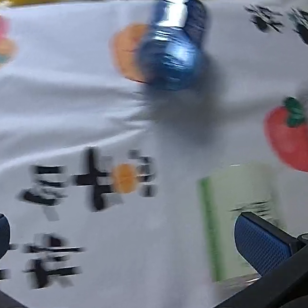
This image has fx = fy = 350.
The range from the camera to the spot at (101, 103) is 34 centimeters.
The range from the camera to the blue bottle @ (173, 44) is 31 centimeters.
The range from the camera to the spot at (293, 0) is 64 centimeters.
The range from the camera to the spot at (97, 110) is 33 centimeters.
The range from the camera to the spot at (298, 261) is 8 centimeters.
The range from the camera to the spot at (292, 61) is 39 centimeters.
